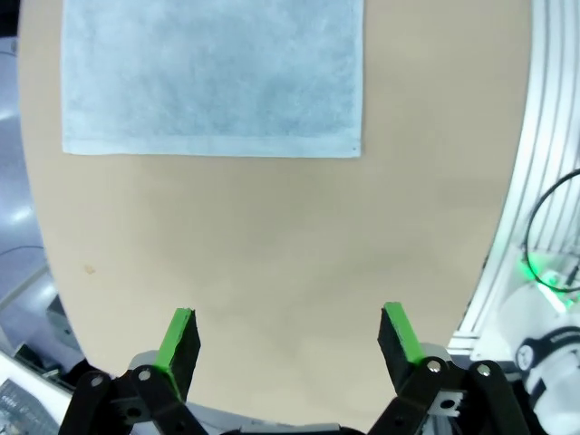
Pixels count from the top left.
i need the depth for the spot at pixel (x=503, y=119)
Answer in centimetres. 24.7cm
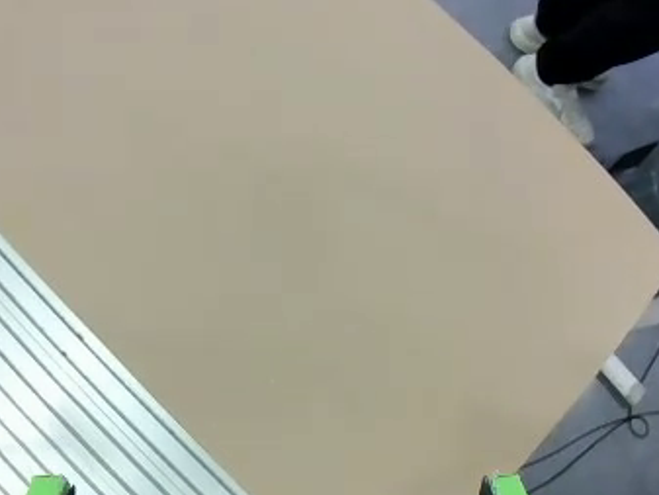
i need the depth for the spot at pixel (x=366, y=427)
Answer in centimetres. 75.5cm
